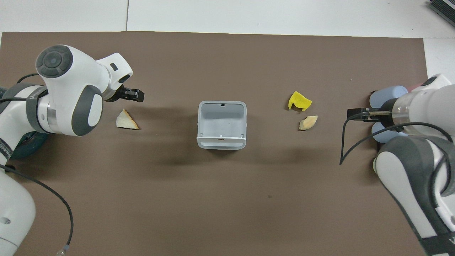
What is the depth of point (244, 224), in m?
0.833
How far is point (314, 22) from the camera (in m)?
0.945
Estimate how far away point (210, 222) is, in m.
0.833
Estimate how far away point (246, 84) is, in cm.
90.1
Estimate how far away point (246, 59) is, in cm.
92.3
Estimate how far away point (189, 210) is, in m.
0.844
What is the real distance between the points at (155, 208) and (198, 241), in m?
0.185
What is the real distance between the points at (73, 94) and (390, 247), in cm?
103.9
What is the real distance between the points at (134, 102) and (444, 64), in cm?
117.4
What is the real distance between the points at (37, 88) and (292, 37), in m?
0.814
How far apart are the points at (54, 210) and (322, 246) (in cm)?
91.5
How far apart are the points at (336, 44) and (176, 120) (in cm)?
66.8
